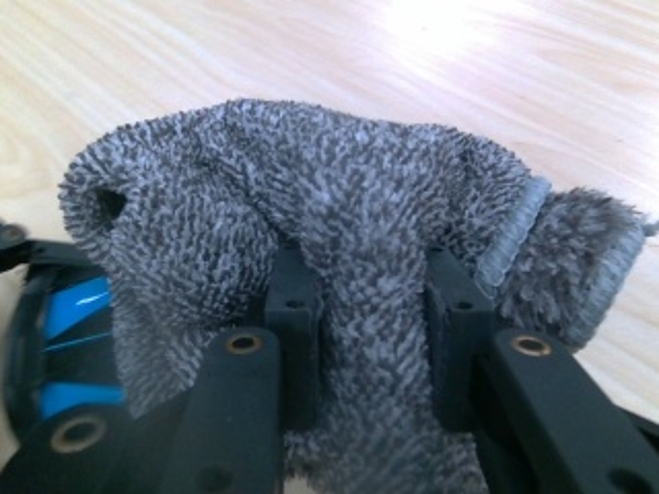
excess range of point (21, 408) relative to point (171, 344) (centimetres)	6.1
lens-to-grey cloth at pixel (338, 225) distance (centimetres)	8.1
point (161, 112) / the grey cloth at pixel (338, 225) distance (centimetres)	20.7
